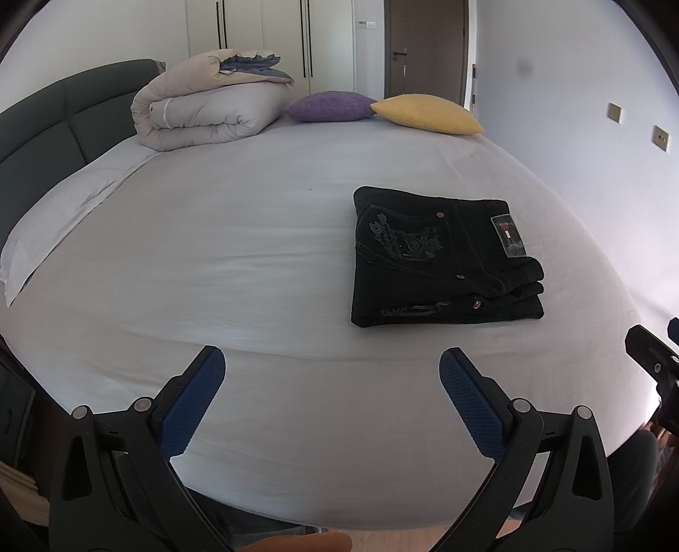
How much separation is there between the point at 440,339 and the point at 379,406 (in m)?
0.101

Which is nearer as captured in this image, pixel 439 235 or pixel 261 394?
pixel 261 394

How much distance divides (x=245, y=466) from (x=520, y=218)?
0.608 m

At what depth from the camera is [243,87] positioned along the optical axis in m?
0.825

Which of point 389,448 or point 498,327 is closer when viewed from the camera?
point 389,448

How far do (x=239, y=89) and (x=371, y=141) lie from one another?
599mm

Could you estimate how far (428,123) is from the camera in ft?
2.767

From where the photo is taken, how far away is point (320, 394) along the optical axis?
225 mm

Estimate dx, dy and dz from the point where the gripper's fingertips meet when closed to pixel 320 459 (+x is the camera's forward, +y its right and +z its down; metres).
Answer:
(0.051, -0.012, 0.116)

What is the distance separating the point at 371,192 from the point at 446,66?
352.5cm

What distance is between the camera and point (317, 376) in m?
0.239

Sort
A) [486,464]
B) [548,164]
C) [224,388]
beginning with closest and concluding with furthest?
[486,464], [224,388], [548,164]

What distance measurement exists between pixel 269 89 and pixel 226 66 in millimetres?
252

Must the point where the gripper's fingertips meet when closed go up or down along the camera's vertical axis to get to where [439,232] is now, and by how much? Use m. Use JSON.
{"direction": "up", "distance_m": 0.101}

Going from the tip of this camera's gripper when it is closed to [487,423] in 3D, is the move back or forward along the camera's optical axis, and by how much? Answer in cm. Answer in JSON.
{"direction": "back", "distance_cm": 6.3}

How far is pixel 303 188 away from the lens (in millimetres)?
522

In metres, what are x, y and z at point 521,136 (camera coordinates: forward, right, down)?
(1.683, 1.673, -1.264)

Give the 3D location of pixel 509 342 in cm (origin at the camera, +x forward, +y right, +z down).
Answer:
(25.2, 20.1, 7.5)

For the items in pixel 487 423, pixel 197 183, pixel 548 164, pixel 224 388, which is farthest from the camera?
pixel 548 164

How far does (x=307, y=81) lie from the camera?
2.161 m

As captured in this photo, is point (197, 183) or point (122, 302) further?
point (197, 183)

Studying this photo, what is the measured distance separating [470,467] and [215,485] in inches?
8.74

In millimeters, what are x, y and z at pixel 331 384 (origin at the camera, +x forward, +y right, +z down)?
(232, -4, 100)

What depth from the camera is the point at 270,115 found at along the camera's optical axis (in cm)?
97.4

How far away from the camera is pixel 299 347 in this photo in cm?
26.2

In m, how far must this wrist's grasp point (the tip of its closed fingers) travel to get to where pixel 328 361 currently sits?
0.129

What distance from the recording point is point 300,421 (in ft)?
0.676
